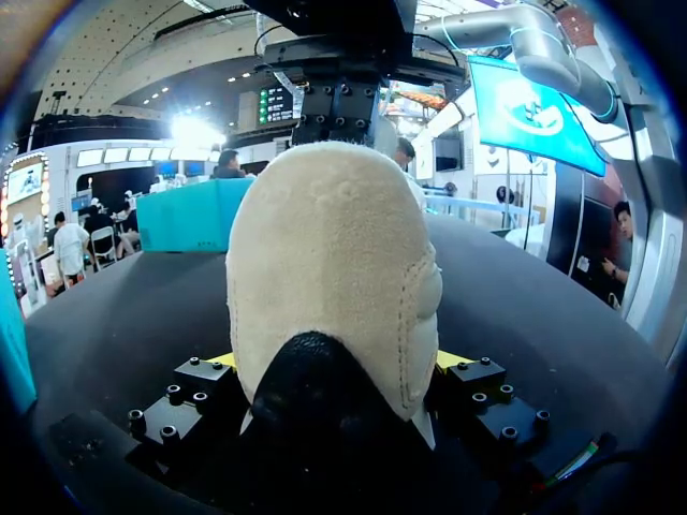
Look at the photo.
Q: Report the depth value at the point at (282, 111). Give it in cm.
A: 536.6 cm
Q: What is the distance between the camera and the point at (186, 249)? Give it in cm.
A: 39.7 cm
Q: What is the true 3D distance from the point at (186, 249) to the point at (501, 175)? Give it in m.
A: 4.395 m
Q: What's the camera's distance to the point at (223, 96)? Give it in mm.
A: 4691 mm
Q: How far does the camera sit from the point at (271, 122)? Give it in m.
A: 5.540 m
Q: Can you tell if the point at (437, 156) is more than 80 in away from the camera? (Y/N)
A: Y
